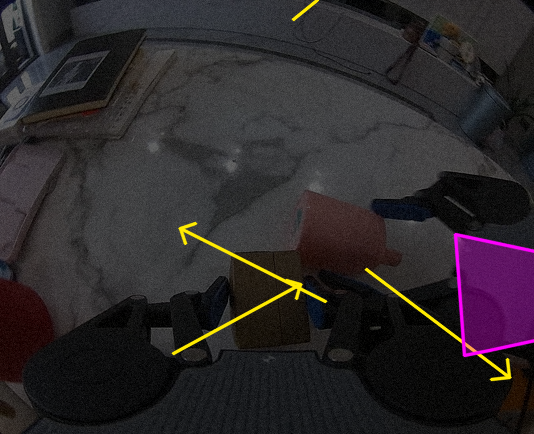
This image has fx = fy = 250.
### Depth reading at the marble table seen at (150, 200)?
0.216 metres

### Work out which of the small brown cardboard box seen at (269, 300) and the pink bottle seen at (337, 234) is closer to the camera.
the small brown cardboard box

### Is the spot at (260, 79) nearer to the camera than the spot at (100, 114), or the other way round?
the spot at (100, 114)

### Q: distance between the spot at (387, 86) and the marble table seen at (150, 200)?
1.508 metres

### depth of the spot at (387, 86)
1.202 metres

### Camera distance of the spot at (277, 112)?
0.297 metres

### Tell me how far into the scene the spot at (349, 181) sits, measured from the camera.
0.265 metres

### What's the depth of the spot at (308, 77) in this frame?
0.354 metres

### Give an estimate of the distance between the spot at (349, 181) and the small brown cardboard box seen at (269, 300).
0.187 metres

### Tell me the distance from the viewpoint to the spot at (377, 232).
0.175 metres

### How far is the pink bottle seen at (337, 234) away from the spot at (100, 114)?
0.273 metres

